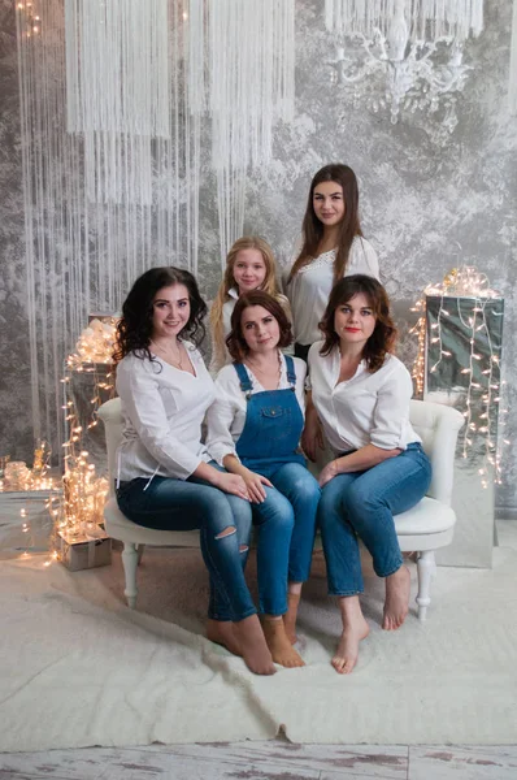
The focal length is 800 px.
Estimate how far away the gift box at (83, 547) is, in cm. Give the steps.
Edge pixels: (55, 549), (111, 549)
Real span ≈ 20.9 cm
Apparent span = 111 − 55 = 56 px
Distance = focal length × real span ÷ apparent span = 800 × 20.9 ÷ 56 = 298.6 cm
